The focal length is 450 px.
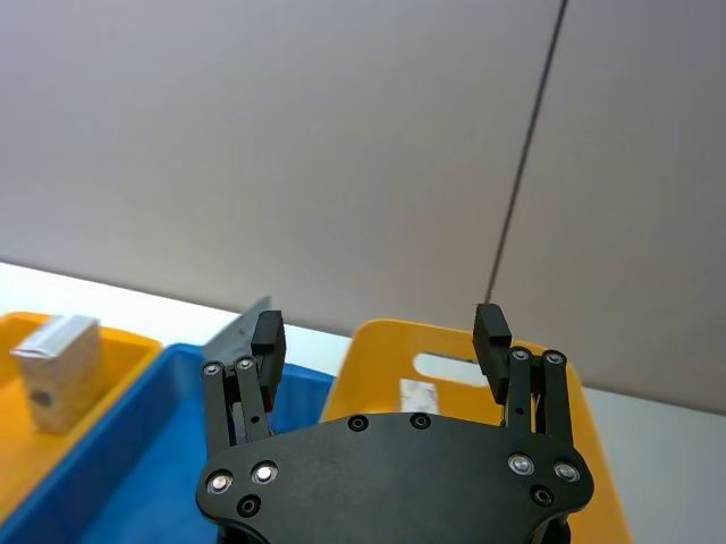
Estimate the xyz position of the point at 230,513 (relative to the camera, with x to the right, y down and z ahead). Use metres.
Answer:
(-0.029, 0.053, 0.095)

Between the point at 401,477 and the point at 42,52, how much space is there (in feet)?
1.94

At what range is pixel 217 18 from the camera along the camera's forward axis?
0.42m

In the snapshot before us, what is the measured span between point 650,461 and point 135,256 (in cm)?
65.8

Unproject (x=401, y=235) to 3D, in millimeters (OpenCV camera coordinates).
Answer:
(41, -39, 505)

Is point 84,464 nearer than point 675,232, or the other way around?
point 84,464

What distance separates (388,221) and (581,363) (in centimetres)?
29.5

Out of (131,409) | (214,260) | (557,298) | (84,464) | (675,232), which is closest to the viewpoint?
(84,464)

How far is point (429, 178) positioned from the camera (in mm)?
465

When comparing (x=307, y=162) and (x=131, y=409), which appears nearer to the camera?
(x=131, y=409)

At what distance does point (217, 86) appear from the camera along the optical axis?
459 millimetres

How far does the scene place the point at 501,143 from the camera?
17.05 inches

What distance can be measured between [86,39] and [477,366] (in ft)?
1.88

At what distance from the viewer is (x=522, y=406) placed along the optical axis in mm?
135

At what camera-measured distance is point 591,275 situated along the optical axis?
48.3cm

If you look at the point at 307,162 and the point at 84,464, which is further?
the point at 307,162

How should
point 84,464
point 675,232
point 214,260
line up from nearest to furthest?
1. point 84,464
2. point 675,232
3. point 214,260

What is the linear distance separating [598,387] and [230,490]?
0.56 meters

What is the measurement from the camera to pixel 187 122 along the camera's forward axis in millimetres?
486

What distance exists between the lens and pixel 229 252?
1.848ft

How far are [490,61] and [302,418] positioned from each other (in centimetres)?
38.2

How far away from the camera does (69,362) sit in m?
0.37

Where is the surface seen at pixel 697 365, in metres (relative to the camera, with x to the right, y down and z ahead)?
(0.385, 0.111, 0.512)
